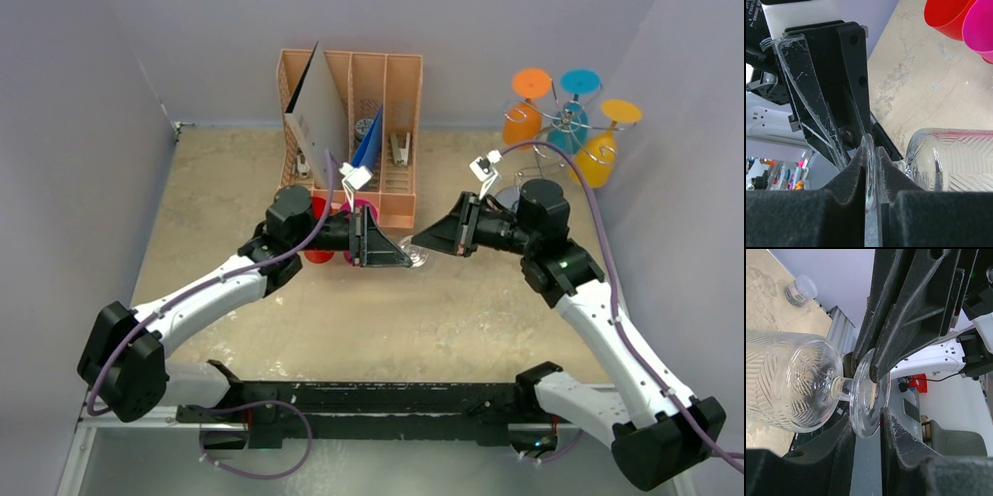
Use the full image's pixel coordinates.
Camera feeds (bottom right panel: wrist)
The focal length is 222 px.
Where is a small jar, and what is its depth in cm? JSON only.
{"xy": [800, 289], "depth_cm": 52.4}
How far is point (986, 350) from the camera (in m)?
0.460
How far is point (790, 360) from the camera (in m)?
0.123
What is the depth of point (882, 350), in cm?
12.1
